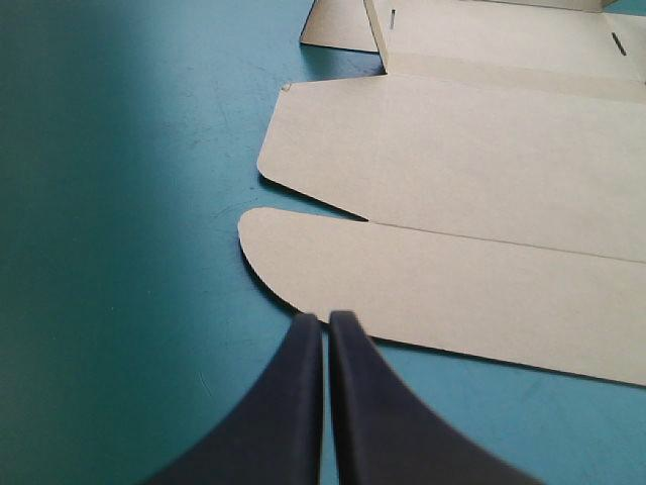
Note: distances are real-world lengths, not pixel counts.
Prompt: How far is the point at (230, 257) to the point at (283, 215)?
Response: Around 5.5cm.

Prompt: How far is the point at (413, 109) from where the picture was taken?
Response: Around 49.7cm.

Prompt: which one closer to camera, the point at (447, 427) or the point at (283, 215)?
Response: The point at (447, 427).

Prompt: the depth at the point at (260, 438)?
Response: Around 6.9cm.

Prompt: Can you tell how far the point at (168, 256) is from the camera?
Response: Around 34.7cm.

